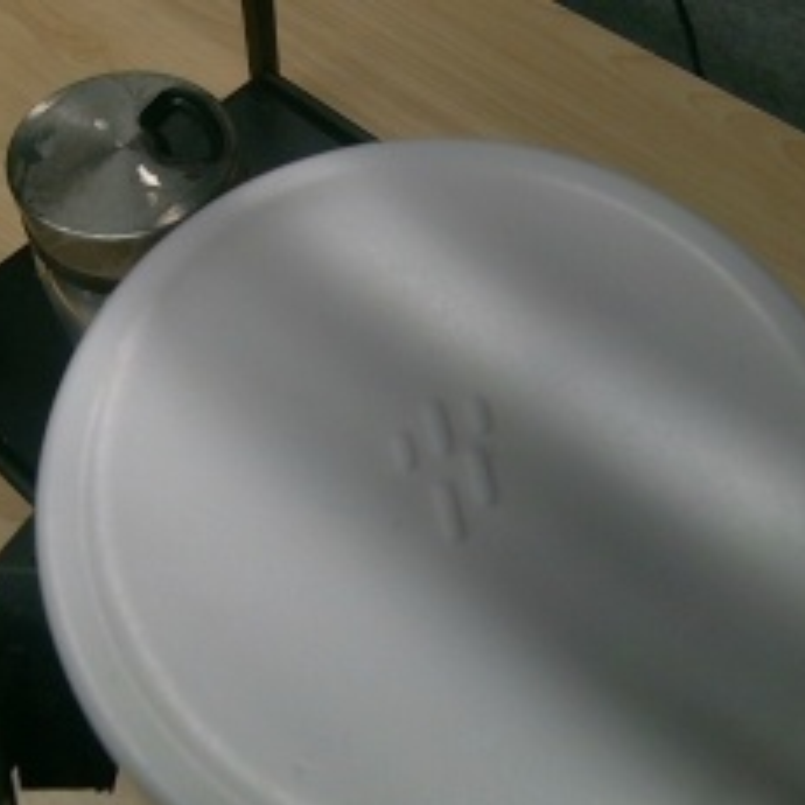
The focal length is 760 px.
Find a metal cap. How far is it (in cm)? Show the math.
Location: (124, 145)
Opposite edges: (29, 231), (201, 89)
Size in the image = √((201 − 29)² + (231 − 89)²) = 223 px
Real size ≈ 5.4 cm
Depth = focal length × real size ÷ size in the image = 760 × 5.4 ÷ 223 = 18.4 cm
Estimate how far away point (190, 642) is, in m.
0.065
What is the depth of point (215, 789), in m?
0.060
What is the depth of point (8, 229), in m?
0.319
